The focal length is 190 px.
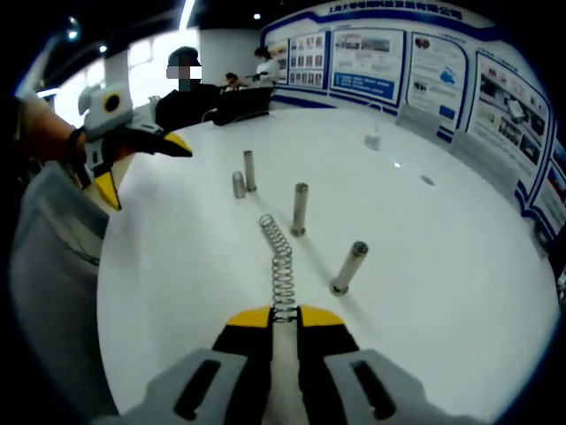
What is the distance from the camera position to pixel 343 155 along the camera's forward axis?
1.203ft

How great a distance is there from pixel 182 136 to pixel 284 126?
1.077ft

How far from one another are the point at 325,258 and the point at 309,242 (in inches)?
0.95

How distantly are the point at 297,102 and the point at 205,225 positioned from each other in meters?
3.702

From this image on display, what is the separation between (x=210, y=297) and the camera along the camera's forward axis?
0.141 metres

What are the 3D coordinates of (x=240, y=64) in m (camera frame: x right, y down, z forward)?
(-1.079, -3.721, 3.222)

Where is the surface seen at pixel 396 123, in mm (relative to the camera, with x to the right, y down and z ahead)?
(1154, -994, 1499)

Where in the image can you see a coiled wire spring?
(281, 266)

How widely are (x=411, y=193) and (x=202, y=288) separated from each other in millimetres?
342

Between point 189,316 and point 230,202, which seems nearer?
point 189,316

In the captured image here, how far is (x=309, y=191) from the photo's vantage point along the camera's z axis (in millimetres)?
258

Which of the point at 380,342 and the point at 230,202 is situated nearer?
the point at 380,342

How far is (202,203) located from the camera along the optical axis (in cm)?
23.4

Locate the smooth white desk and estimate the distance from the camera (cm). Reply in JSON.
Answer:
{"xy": [442, 222], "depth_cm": 22.1}

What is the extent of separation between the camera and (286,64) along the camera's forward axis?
2812mm

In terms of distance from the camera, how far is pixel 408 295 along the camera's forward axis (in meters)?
0.141

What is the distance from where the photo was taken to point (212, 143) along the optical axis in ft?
1.341

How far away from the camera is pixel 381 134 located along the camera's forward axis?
57.0 centimetres

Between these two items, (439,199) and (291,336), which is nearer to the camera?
(291,336)
